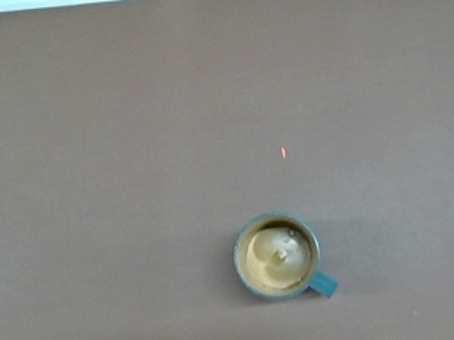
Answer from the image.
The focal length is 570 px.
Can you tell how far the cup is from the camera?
Approximately 618 mm.
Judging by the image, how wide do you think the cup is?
Approximately 89 mm.
